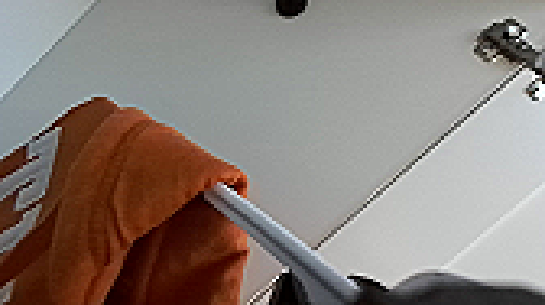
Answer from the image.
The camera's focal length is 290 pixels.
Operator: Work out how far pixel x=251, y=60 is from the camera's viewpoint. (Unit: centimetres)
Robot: 37.3 centimetres.
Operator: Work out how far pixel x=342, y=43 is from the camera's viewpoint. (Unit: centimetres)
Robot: 36.2 centimetres.
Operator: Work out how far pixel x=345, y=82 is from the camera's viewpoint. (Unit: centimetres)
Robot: 35.1 centimetres.
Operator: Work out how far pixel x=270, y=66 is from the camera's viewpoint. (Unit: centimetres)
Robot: 36.9 centimetres.
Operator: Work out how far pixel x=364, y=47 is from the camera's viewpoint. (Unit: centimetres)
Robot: 35.5 centimetres.
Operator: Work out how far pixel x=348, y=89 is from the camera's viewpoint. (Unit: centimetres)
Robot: 34.7 centimetres.
